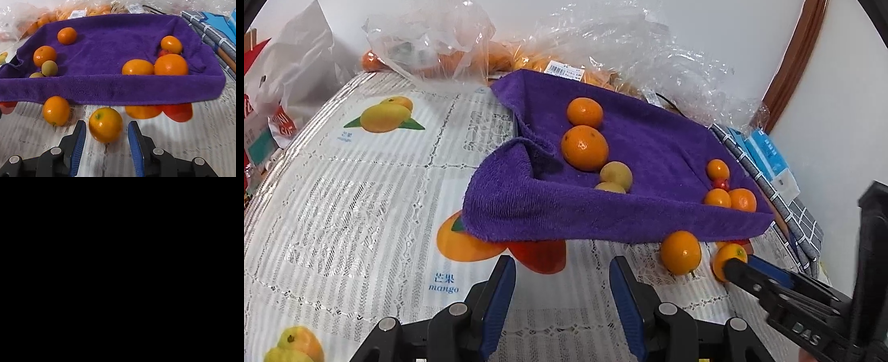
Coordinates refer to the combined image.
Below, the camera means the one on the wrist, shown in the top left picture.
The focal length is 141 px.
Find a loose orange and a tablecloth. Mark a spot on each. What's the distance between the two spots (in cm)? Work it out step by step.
Loose orange: pixel (105, 124), depth ≈ 11.5 cm
Tablecloth: pixel (207, 139), depth ≈ 11.6 cm
Difference across the image ≈ 11.2 cm
Depth difference = 11.6 − 11.5 = 0.1 cm
Distance = √(difference across the image² + depth difference²) = √(11.2² + 0.1²) = 11.2 cm
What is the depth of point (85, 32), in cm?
29.5
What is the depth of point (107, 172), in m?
0.113
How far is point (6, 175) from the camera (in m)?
0.047
